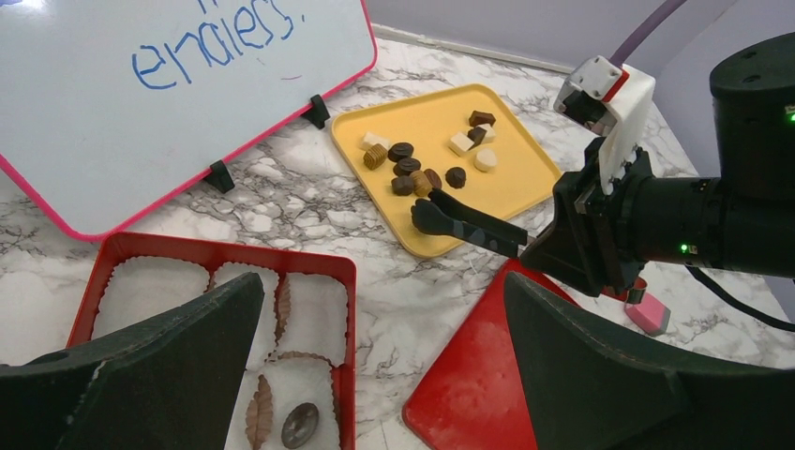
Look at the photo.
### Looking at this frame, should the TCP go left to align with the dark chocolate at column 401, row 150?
no

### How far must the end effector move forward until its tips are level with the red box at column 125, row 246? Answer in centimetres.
Estimated 12.3 centimetres.

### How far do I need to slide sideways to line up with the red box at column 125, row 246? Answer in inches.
8.6 inches left.

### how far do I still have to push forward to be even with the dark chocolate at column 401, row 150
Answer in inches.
Close to 12.9 inches.

